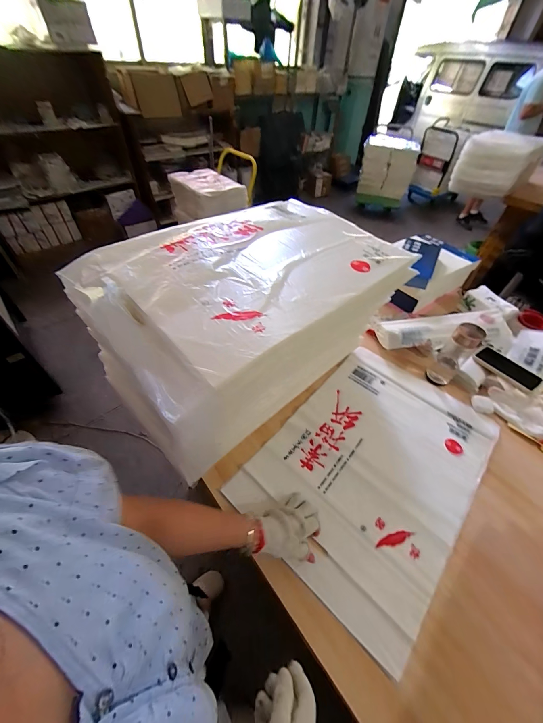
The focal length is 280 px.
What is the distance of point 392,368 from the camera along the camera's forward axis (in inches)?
32.41

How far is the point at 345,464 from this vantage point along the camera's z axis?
62.5 cm

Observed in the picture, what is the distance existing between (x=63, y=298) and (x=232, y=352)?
91.07 inches

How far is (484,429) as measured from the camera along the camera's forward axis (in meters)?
0.696

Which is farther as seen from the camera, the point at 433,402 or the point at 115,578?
the point at 433,402

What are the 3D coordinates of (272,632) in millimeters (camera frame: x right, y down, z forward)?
(3, 897, 919)

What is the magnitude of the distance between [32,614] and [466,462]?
768mm

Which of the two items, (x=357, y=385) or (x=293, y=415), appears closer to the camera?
(x=293, y=415)

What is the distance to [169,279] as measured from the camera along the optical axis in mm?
453

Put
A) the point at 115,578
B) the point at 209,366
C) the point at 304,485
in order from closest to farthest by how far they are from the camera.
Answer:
the point at 115,578 → the point at 209,366 → the point at 304,485

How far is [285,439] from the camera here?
2.150 ft

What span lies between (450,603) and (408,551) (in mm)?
89

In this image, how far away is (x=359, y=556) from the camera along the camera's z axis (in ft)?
1.692

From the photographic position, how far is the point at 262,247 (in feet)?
1.806

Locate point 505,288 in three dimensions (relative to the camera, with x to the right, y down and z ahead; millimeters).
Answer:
(1557, -485, 1847)

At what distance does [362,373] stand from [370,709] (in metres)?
0.631

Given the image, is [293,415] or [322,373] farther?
[322,373]

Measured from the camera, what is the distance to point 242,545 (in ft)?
1.483

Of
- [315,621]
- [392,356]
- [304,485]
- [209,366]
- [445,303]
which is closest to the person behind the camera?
[209,366]

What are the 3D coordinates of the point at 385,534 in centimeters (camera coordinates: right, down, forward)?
(22.3, 33.7, 54.0)

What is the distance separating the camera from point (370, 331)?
2.962 feet

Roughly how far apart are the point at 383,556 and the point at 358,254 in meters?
0.590

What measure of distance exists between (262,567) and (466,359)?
72.8 cm
